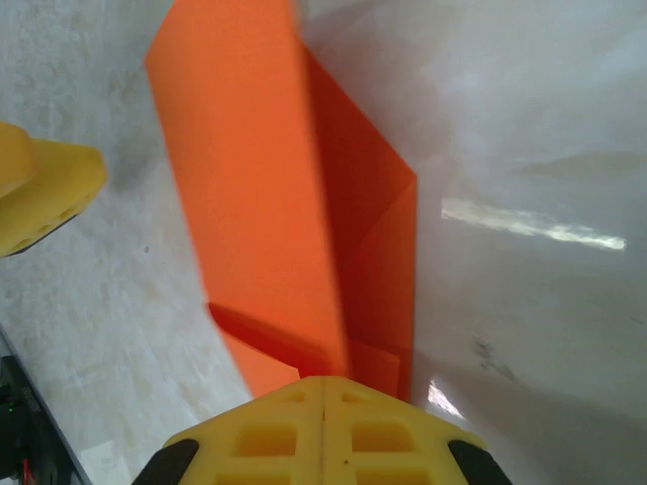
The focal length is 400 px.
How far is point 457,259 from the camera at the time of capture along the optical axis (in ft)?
0.328

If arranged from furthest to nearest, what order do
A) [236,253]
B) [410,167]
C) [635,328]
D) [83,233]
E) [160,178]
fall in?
[83,233], [160,178], [236,253], [410,167], [635,328]

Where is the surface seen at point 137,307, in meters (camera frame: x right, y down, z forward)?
(-0.102, 0.033, 0.217)

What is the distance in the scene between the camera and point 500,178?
9.3 cm

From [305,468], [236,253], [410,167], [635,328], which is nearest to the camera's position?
[305,468]

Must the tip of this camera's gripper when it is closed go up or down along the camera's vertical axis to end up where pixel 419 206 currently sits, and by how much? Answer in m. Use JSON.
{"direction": "up", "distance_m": 0.046}

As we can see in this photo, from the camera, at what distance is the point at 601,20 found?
8.0 centimetres

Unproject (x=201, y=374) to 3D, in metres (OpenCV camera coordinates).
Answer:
(-0.054, 0.057, 0.176)

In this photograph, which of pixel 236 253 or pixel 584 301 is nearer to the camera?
pixel 584 301

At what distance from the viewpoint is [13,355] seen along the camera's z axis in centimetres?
40.2

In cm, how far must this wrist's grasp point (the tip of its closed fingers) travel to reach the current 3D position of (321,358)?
2.6

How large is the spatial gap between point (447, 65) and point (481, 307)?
62mm

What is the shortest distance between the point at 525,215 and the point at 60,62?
35.3 cm

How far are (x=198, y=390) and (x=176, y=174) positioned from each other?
0.323ft

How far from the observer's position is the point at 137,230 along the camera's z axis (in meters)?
0.215

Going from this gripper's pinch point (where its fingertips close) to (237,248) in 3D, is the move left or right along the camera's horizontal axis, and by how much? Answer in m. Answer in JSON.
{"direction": "left", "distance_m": 0.032}

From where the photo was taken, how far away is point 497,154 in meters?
0.093

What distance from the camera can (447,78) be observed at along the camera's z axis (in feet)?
0.332

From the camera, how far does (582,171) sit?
0.082m

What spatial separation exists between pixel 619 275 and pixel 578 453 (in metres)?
0.038

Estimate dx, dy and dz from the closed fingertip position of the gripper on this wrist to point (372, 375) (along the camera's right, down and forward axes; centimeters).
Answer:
(1.3, 0.0, 1.7)

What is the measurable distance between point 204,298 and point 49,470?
0.250 metres

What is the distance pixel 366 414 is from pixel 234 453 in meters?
0.024

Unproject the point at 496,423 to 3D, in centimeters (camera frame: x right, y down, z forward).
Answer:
(4.1, 4.2, 9.4)

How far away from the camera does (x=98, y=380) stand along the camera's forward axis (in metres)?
0.255

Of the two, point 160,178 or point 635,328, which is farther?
point 160,178

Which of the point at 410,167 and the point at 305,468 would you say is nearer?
the point at 305,468
